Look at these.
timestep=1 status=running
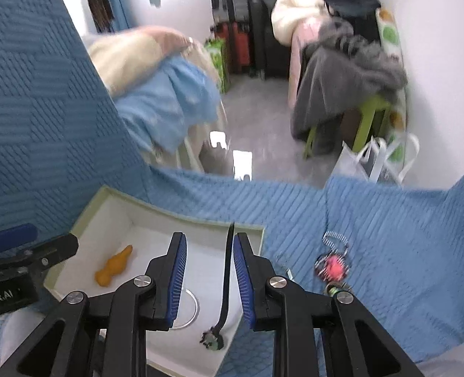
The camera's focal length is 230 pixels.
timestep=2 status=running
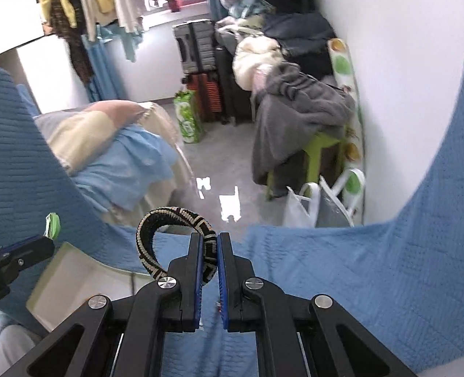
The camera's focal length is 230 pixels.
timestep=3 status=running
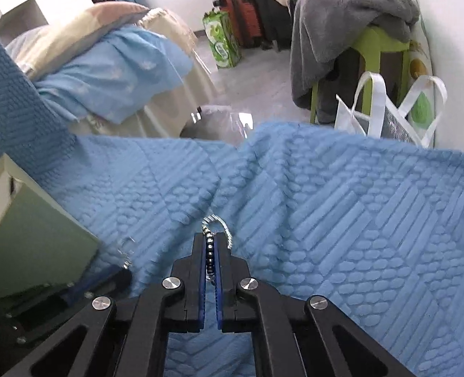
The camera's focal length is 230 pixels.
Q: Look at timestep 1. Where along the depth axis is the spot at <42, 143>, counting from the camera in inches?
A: 8.2 inches
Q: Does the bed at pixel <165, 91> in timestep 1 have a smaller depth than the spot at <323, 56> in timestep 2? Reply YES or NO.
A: YES
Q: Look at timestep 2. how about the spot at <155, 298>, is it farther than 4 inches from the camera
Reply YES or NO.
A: NO
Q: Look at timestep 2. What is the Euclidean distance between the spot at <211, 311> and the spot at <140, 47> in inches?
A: 92.6 inches
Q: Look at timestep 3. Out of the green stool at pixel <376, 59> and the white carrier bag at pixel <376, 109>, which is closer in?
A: the white carrier bag
